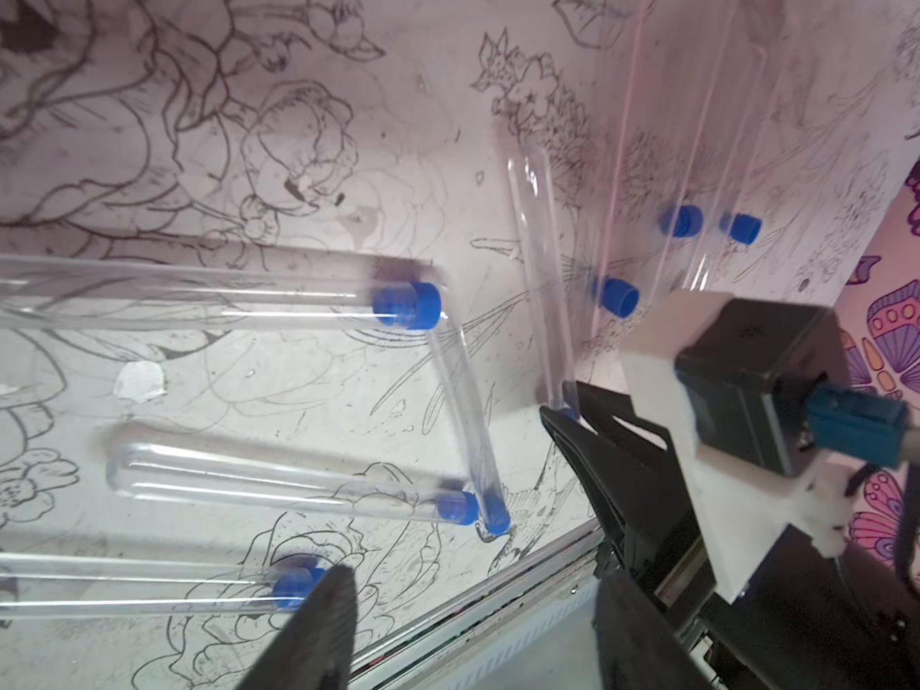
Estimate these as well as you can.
Which vertical adjustment, up or down in the camera picture, aims the jaws straight at the held tube at x=539, y=270?
Answer: For the jaws to point directly at the held tube at x=539, y=270, the camera frame direction is up.
Test item: indicate whether the stoppered tube at x=54, y=582 is located left or right of the gripper.
Answer: In this image, the stoppered tube at x=54, y=582 sits on the gripper's left.
By how much should the gripper move forward to bring its tips level with the held tube at x=539, y=270? No need to be exact.
Answer: Projected onto the approach axis, the distance from the fingertips to the held tube at x=539, y=270 comes to 13 centimetres.
On which side, left or right, of the fingers is the held tube at x=539, y=270?
Answer: With respect to the fingers, the held tube at x=539, y=270 is located on the right.
Would moving the gripper 1 centimetre in its pointing direction leave it still before the stoppered tube at x=54, y=582?
Answer: yes
